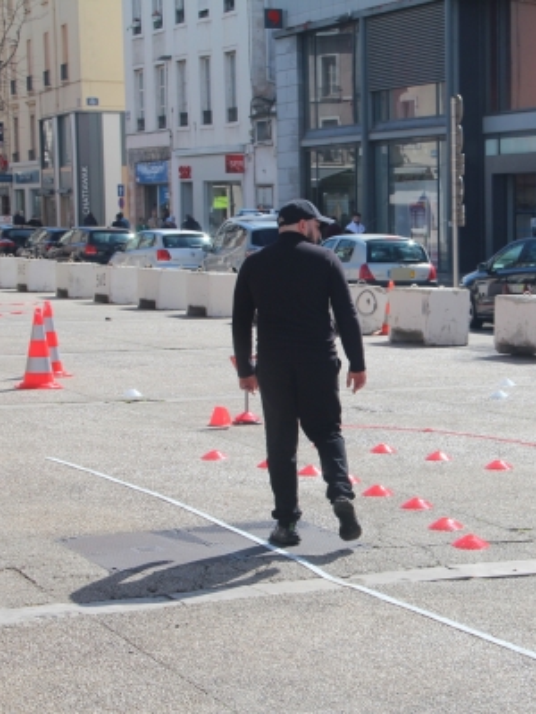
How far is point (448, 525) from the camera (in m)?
7.92
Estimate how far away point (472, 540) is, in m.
7.46
